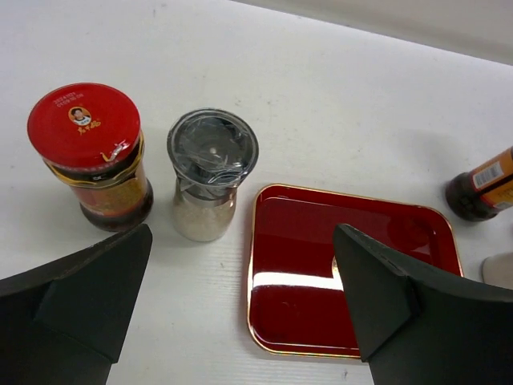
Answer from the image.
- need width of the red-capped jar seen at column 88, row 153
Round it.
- 6 cm
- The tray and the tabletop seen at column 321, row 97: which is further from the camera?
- the tabletop
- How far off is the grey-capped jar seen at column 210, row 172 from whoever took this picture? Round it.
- 20 cm
